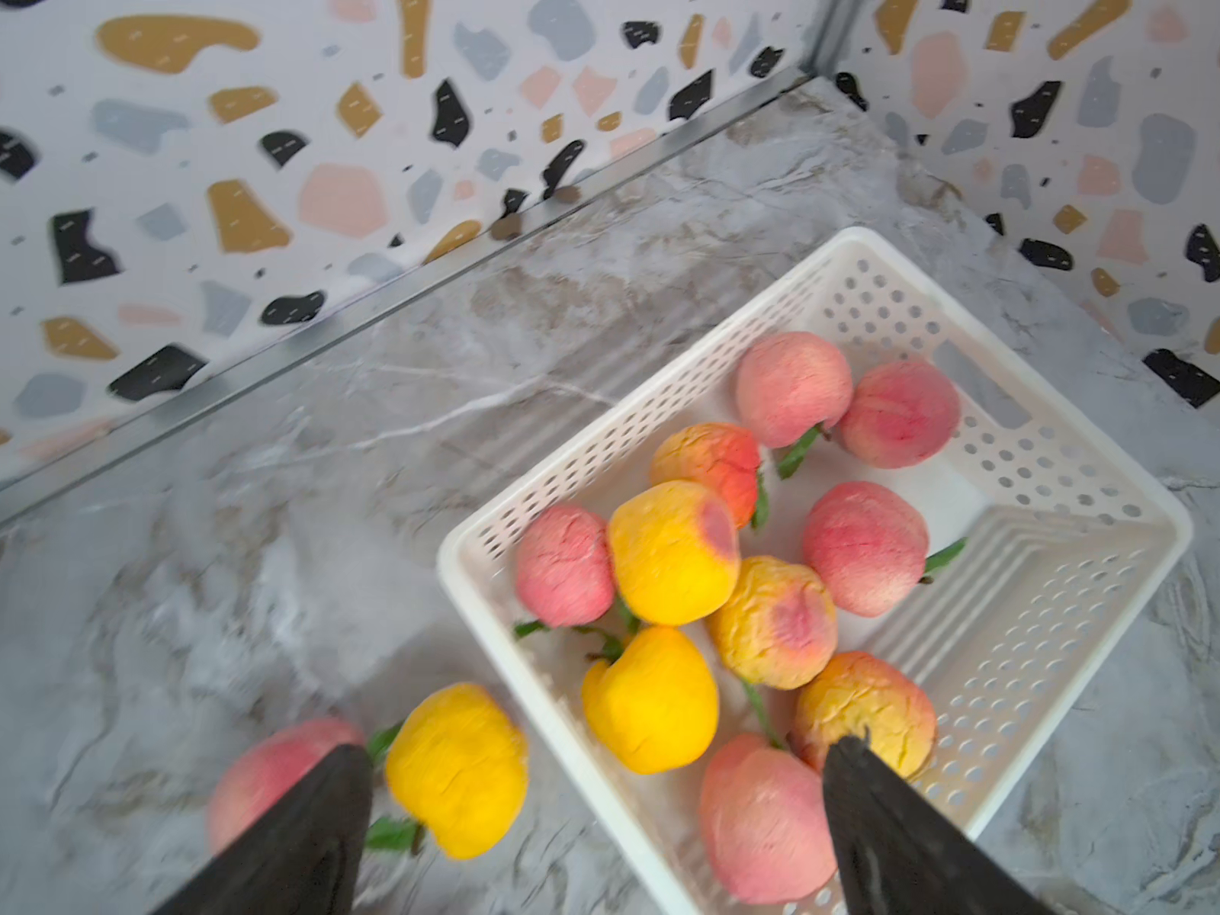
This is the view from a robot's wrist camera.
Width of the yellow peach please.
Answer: 7.0 cm.
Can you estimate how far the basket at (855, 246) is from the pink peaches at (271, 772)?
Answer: 42.7 cm.
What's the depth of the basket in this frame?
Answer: 33.6 cm.
